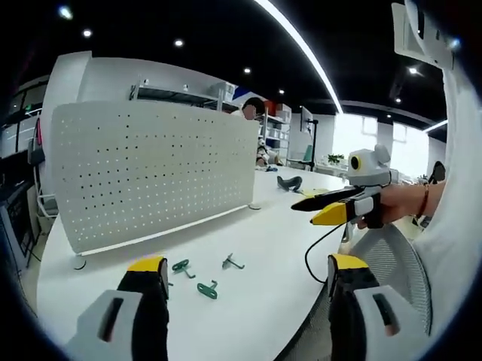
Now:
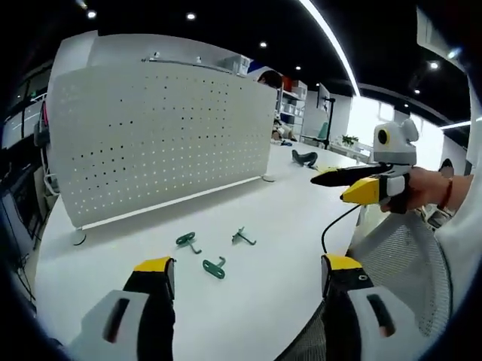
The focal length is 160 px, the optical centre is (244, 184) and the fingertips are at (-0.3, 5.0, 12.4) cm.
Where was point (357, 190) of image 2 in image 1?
[324, 214]
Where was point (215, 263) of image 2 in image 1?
[208, 286]
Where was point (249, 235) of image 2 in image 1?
[237, 259]
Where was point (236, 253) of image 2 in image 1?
[226, 277]
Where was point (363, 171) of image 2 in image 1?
[338, 196]
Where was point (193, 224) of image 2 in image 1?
[186, 252]
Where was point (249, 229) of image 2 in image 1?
[237, 254]
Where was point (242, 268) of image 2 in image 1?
[233, 290]
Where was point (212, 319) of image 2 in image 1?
[208, 334]
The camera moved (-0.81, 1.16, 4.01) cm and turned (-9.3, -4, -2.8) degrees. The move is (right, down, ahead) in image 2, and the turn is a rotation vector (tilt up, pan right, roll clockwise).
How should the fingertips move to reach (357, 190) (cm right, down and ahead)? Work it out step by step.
Match in image 1: (324, 214)
Lens distortion: too large to triangulate
Depth ≈ 14.7 cm
Right of the camera ≈ 12.6 cm
Down from the camera ≈ 0.7 cm
From the fingertips = (right, down, depth) - fingertips = (12.6, 0.7, 14.7) - (-0.3, 5.0, 12.4) = (12.9, -4.3, 2.3) cm
Would the fingertips close on that exact spot? no
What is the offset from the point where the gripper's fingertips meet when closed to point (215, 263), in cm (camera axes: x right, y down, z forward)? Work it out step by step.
Match in image 1: (208, 286)
Lens distortion: too large to triangulate
Depth ≈ 25.8 cm
Right of the camera ≈ -5.3 cm
Down from the camera ≈ 14.2 cm
From the fingertips = (right, down, depth) - fingertips = (-5.3, 14.2, 25.8) - (-0.3, 5.0, 12.4) = (-5.0, 9.2, 13.4) cm
Would the fingertips close on that exact spot? no
